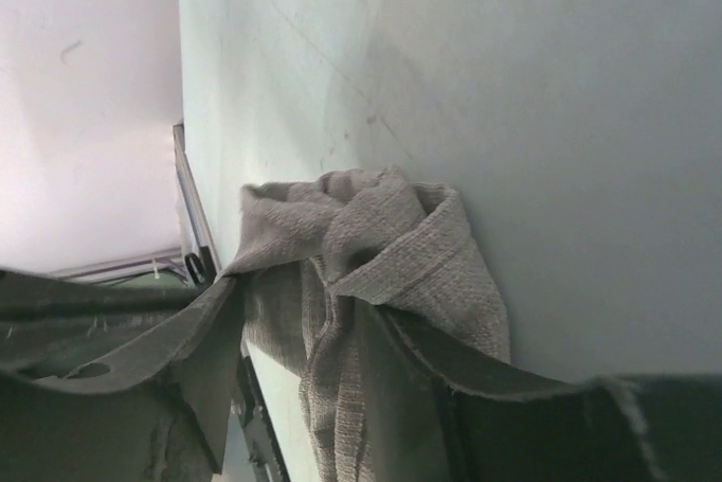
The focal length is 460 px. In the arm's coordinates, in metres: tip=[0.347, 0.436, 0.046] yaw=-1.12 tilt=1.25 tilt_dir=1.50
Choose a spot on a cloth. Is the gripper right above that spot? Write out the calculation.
Cloth: at (359, 233)
Spot straight below the gripper: (297, 279)
Gap right in the image ≈ 0.030 m
Gap up in the image ≈ 0.028 m
Image right, in the arm's axes = (cos(yaw), sin(yaw)) = (cos(-1.12), sin(-1.12)) = (0.436, -0.900)
Image up, in the arm's axes = (-sin(yaw), cos(yaw)) = (0.900, 0.436)
Move = gap right * image right + gap up * image up = 0.030 * (0.436, -0.900) + 0.028 * (0.900, 0.436) = (0.038, -0.015) m
Target = tip + move = (0.347, 0.436) + (0.038, -0.015) = (0.385, 0.421) m
Length of the move = sqrt(0.038^2 + (-0.015)^2) = 0.041 m
Lined up (within 0.02 m)? 0.041 >= 0.02, so no
